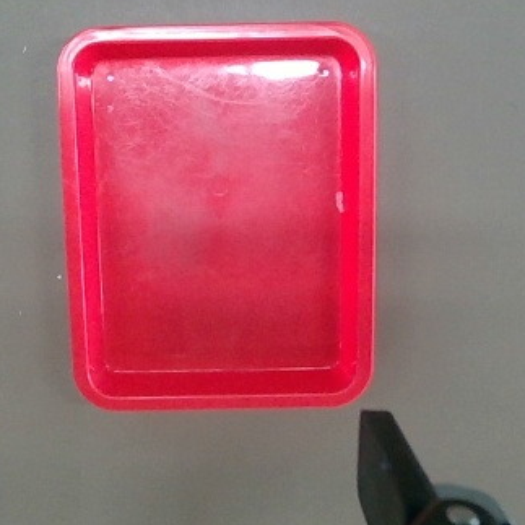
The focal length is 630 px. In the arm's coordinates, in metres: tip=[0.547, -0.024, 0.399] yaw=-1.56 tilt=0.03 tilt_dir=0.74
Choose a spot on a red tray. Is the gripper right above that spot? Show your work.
Red tray: at (220, 142)
Where the gripper would land: (213, 217)
Gap right in the picture ~ 0.008 m
Gap up in the picture ~ 0.067 m
Picture right, in the arm's axes = (cos(yaw), sin(yaw)) = (cos(-1.56), sin(-1.56)) = (0.011, -1.000)
Picture up, in the arm's axes = (-sin(yaw), cos(yaw)) = (1.000, 0.011)
Move = gap right * picture right + gap up * picture up = 0.008 * (0.011, -1.000) + 0.067 * (1.000, 0.011) = (0.067, -0.007) m
Goal = tip + move = (0.547, -0.024) + (0.067, -0.007) = (0.614, -0.031) m
Length of the move = sqrt(0.067**2 + (-0.007)**2) = 0.067 m
Lined up (within 0.02 m)? 0.067 >= 0.02, so no
